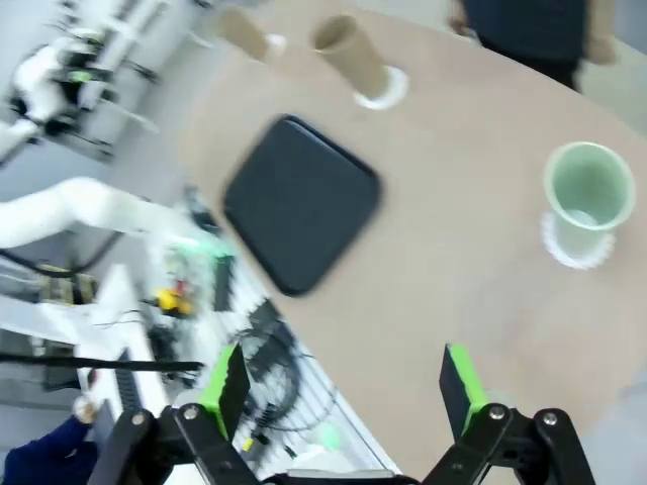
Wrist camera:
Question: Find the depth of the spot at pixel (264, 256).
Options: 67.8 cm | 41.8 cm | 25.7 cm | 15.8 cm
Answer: 67.8 cm

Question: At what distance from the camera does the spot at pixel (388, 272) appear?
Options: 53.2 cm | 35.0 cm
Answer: 53.2 cm

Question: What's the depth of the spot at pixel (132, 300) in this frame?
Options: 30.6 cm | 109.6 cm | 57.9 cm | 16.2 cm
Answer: 109.6 cm

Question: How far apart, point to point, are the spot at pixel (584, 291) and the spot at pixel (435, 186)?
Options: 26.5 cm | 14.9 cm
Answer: 26.5 cm

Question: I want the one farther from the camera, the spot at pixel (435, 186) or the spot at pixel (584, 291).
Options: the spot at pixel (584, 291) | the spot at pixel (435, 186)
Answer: the spot at pixel (435, 186)

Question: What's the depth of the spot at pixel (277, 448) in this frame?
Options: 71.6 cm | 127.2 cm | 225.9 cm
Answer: 71.6 cm

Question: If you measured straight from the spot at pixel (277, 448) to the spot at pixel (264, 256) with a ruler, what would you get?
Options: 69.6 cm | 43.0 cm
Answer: 43.0 cm

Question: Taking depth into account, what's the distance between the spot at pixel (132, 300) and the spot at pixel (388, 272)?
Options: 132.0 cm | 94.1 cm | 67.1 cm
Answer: 94.1 cm

